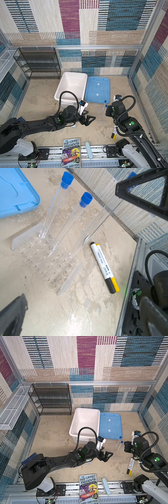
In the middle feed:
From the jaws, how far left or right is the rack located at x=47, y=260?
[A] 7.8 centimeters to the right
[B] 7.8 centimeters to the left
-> B
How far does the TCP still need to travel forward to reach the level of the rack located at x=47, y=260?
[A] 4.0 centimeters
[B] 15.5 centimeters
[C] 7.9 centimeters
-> B
